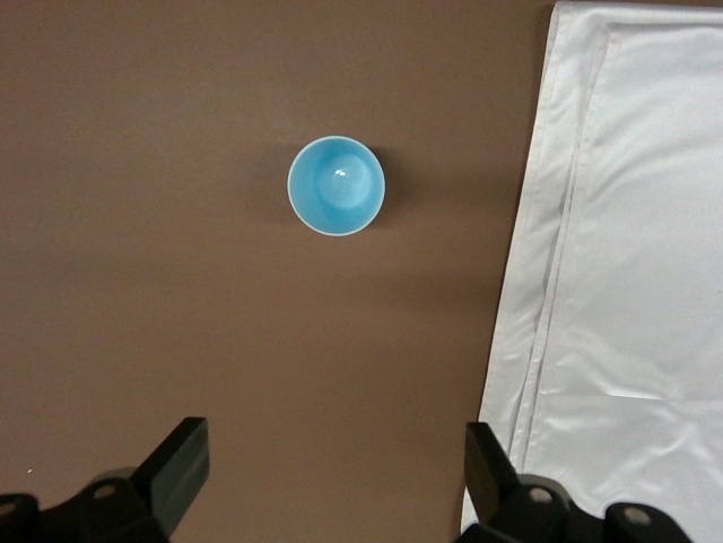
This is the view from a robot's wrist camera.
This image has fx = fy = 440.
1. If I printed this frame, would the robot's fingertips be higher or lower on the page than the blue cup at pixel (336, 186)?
lower
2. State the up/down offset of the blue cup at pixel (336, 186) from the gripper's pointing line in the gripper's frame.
up: 12.6 centimetres
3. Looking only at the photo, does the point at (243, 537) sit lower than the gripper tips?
yes
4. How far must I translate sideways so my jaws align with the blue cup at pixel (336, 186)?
left: 1.8 centimetres
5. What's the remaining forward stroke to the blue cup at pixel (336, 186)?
26.8 centimetres
